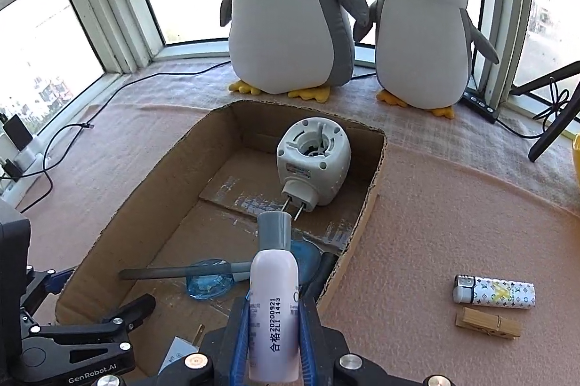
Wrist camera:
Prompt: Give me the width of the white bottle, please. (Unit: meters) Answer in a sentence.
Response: The white bottle measures 0.019 meters across.

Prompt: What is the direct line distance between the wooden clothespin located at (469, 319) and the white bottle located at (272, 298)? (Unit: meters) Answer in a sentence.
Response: The distance separating the wooden clothespin located at (469, 319) and the white bottle located at (272, 298) is roughly 0.156 meters.

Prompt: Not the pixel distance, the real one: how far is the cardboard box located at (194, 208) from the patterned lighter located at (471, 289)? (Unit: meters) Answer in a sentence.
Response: The estimated distance from the patterned lighter located at (471, 289) to the cardboard box located at (194, 208) is 0.252 meters.

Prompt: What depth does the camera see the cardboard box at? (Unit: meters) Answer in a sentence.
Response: The depth of the cardboard box is 0.273 meters.

